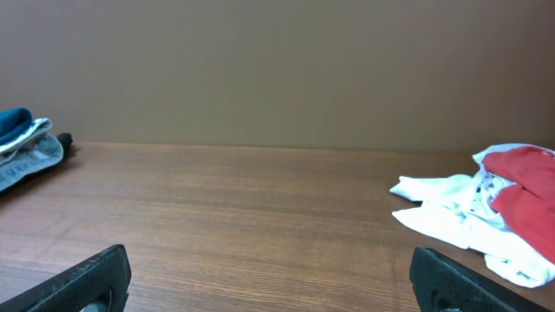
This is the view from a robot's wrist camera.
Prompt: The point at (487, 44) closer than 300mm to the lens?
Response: no

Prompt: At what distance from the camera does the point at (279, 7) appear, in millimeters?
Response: 514mm

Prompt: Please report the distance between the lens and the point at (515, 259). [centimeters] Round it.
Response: 32cm

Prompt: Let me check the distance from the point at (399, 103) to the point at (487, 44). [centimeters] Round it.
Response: 17cm

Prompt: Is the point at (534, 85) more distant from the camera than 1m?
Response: no

